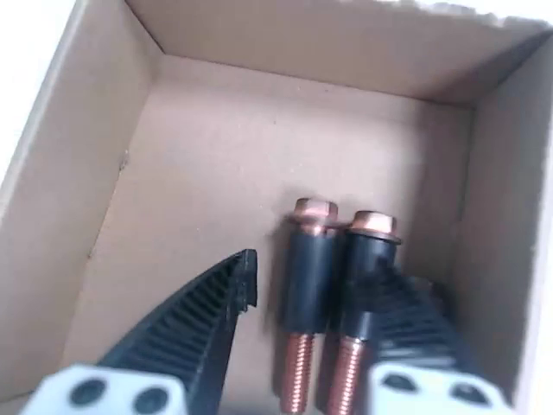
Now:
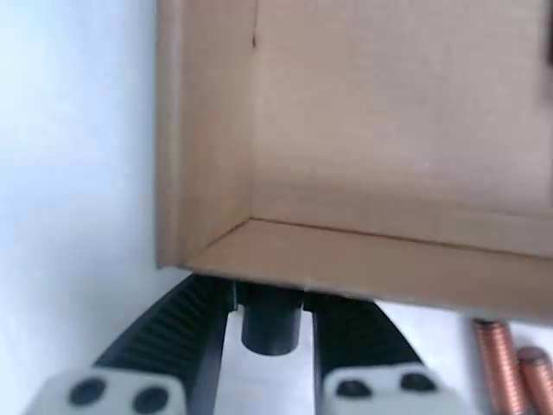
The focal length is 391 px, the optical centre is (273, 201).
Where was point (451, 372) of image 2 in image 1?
out of view
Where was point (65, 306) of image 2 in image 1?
out of view
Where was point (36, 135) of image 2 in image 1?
out of view
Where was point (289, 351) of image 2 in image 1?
out of view
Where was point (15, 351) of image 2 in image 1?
out of view
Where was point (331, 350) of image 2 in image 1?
on the gripper
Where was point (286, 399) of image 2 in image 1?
out of view
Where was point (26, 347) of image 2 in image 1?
out of view
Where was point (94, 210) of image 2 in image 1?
out of view
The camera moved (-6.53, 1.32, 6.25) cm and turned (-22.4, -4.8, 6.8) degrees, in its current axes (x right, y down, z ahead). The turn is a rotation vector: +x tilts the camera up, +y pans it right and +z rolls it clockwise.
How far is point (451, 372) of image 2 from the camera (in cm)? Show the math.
In image 1: out of view, so can't triangulate
Estimated depth ≈ 12.4 cm
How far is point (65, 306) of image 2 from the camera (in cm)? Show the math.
In image 1: out of view, so can't triangulate
Estimated depth ≈ 14.7 cm
